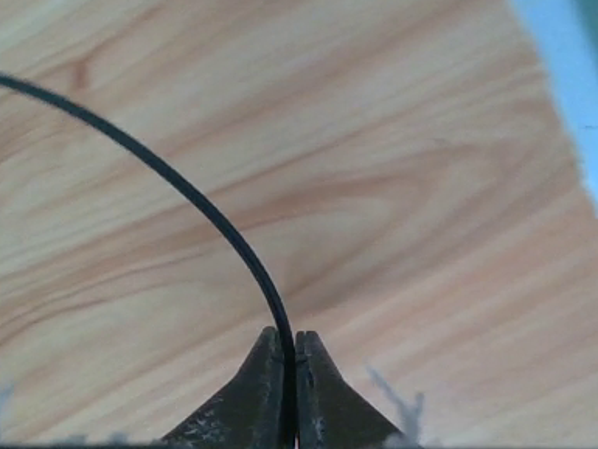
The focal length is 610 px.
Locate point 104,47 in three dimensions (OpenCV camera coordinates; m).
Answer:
(-0.047, -0.043, 0.148)

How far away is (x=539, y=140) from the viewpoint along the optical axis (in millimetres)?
155

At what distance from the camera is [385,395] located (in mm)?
164

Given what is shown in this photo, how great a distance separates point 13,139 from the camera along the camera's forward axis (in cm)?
15.1

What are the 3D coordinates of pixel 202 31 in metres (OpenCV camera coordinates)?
(-0.023, -0.046, 0.149)

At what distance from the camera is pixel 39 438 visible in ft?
0.534

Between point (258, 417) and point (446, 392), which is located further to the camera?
point (446, 392)

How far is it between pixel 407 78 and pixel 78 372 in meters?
0.115

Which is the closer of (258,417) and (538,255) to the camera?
(258,417)

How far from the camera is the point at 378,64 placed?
0.151 m

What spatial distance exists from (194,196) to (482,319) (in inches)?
3.26

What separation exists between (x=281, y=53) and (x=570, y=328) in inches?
4.15

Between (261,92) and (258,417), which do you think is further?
(261,92)

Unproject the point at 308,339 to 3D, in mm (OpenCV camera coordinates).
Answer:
(2, 26, 134)

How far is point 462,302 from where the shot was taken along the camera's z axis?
161 mm

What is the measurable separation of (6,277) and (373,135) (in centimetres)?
10.1

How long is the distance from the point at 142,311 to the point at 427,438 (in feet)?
0.284

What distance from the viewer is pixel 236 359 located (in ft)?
0.529

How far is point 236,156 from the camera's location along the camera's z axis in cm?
15.3

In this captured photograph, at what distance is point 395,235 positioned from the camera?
15.7 centimetres
